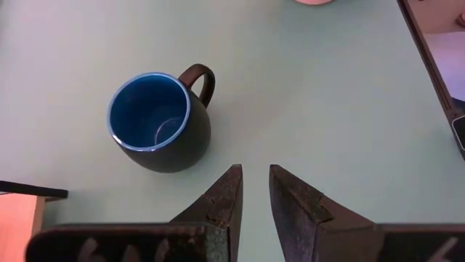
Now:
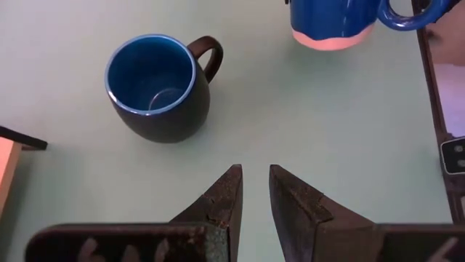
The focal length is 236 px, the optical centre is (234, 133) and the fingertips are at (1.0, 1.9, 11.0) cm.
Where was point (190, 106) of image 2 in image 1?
[190, 136]
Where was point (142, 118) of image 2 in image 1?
[149, 154]
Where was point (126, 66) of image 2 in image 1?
[126, 107]
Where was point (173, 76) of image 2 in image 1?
[170, 107]
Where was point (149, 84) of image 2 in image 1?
[150, 119]
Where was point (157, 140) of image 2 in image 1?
[166, 170]
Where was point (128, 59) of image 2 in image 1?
[127, 100]
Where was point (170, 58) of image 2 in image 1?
[165, 92]
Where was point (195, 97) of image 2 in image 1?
[194, 125]
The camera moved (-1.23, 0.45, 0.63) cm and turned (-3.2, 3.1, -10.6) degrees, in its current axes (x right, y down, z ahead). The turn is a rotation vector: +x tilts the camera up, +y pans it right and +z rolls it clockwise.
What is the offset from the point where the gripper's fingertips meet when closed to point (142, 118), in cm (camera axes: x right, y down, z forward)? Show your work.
In image 1: (149, 154)
Lens distortion: small
Corrected for the turn = (149, 154) rotated by (3.2, -3.1, 10.6) degrees = (133, 124)
Shift in x = 133 - 142 = -9 px, too small to triangulate
Depth ≈ 21.7 cm
Right of the camera = (x - centre x) · depth / focal length = (142 - 234) · 21.7 / 236 = -8.5 cm
Down from the camera = (y - centre y) · depth / focal length = (118 - 133) · 21.7 / 236 = -1.4 cm
From the fingertips = (right, down, depth) - fingertips = (-8.5, -1.4, 21.7) - (1.0, 1.9, 11.0) = (-9.5, -3.3, 10.7) cm
If I closed now, would that point be between the fingertips? no
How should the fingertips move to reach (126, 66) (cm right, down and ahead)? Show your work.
In image 1: (126, 107)
Lens distortion: small
Corrected for the turn = (126, 107) rotated by (3.2, -3.1, 10.6) degrees = (117, 71)
Shift in x = 117 - 126 = -9 px, too small to triangulate
Depth ≈ 23.8 cm
Right of the camera = (x - centre x) · depth / focal length = (126 - 234) · 23.8 / 236 = -10.9 cm
Down from the camera = (y - centre y) · depth / focal length = (66 - 133) · 23.8 / 236 = -6.8 cm
From the fingertips = (right, down, depth) - fingertips = (-10.9, -6.8, 23.8) - (1.0, 1.9, 11.0) = (-11.9, -8.7, 12.8) cm
If I closed now, would that point be between the fingertips? no
